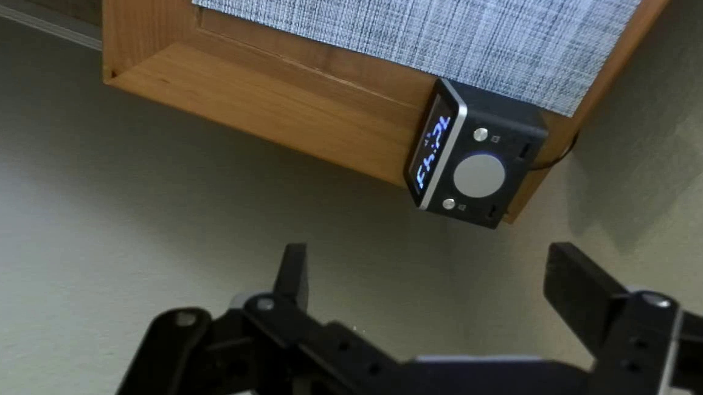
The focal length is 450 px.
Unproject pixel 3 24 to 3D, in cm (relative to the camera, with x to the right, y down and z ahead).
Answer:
(-72.4, -36.0, 92.3)

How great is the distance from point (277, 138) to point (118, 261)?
0.284m

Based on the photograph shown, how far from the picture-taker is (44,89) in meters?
0.785

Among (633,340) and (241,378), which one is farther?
(241,378)

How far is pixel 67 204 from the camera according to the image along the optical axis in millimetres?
591

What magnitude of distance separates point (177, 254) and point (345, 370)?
1.790ft

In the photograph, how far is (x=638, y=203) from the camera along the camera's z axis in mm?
417

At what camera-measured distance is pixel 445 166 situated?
1.130 ft

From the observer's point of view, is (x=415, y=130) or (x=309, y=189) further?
(x=309, y=189)

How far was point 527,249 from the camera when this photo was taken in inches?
21.96

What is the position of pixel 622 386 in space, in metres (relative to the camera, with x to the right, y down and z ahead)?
(0.047, 0.033, 0.077)

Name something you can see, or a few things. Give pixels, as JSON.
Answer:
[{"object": "thin cord", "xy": [558, 159]}]

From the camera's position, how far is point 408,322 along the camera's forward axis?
24.45 inches

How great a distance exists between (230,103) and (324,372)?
35.9cm

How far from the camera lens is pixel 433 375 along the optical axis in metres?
0.084

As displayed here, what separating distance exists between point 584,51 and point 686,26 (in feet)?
0.487

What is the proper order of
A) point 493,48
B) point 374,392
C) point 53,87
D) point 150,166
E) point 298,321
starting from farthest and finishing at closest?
1. point 53,87
2. point 150,166
3. point 493,48
4. point 298,321
5. point 374,392

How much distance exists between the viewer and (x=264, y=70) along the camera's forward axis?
38.7 centimetres
